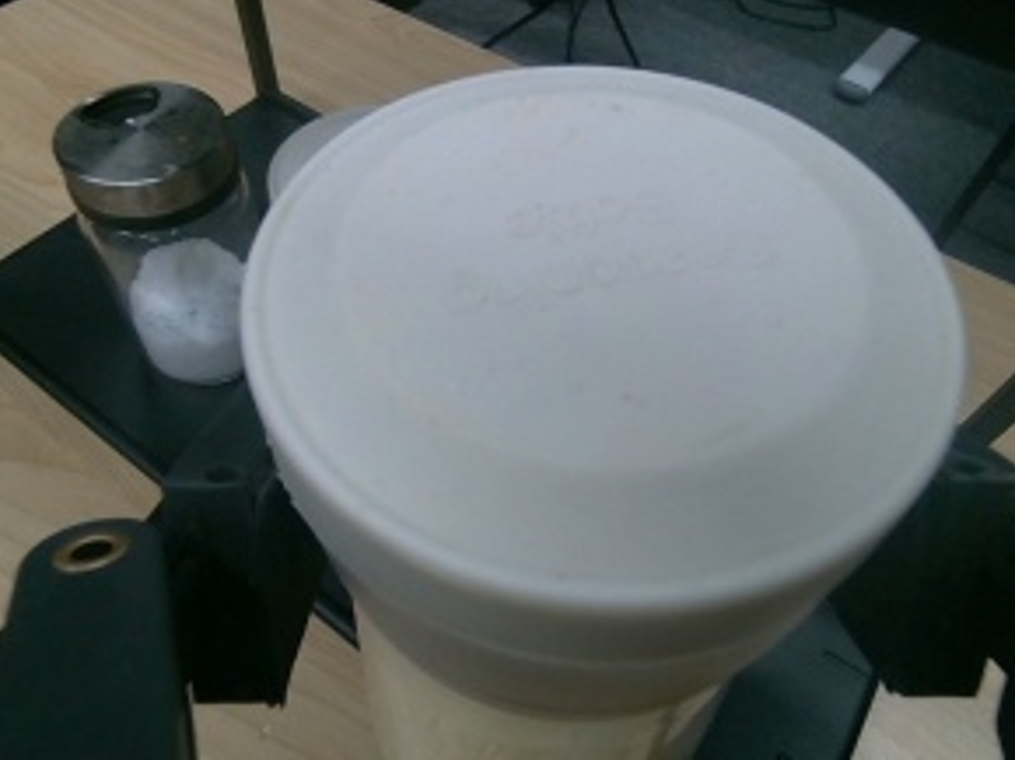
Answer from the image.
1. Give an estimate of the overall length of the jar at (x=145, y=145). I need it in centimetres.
11.0 centimetres or so.
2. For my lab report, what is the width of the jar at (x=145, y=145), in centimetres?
Approximately 5.2 centimetres.
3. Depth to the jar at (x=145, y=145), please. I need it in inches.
The depth is 9.1 inches.
